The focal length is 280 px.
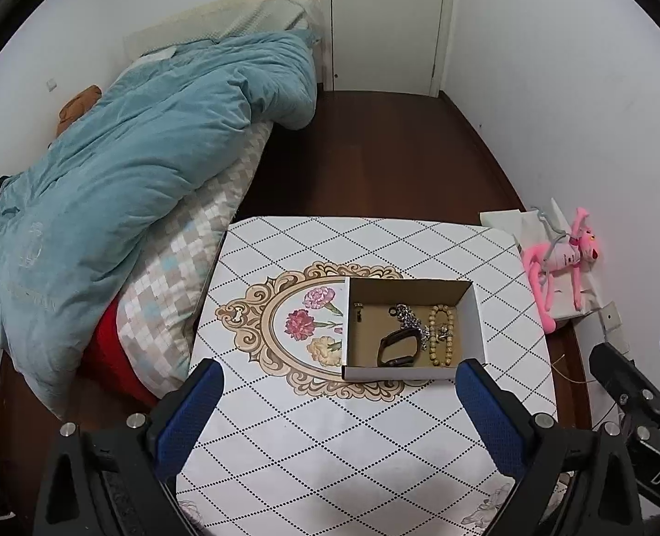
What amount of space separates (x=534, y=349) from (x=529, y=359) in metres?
0.022

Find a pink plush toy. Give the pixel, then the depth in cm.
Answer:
[561,260], 68.0 cm

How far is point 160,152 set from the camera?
1.356 ft

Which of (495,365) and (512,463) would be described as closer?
(512,463)

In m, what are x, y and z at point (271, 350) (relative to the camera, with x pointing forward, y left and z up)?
(0.387, 0.084, -0.118)

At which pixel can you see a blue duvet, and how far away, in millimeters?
(119, 159), 373 millimeters

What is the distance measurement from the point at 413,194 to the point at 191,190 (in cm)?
99.0

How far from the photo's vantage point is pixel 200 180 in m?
0.510

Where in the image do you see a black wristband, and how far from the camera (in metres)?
(398, 347), 0.382 metres

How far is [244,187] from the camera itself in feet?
2.099

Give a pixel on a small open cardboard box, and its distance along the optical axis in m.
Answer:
[474, 315], 0.344 m

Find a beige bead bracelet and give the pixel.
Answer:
(441,336)

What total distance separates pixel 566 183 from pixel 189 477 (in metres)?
1.307

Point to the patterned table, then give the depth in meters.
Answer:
(335, 449), 0.308 meters

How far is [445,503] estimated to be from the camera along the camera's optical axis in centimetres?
25.0

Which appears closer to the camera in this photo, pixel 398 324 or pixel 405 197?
pixel 398 324

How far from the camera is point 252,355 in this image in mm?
384

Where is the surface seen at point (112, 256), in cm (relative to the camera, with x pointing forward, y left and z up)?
(35.1, 34.6, 2.2)

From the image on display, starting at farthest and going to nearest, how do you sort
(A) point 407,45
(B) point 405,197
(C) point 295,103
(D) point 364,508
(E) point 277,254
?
1. (A) point 407,45
2. (B) point 405,197
3. (C) point 295,103
4. (E) point 277,254
5. (D) point 364,508

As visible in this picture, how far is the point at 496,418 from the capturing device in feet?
0.231

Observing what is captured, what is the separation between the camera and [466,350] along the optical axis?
1.166 ft

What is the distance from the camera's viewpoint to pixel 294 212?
1.169 m

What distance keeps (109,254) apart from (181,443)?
415 mm
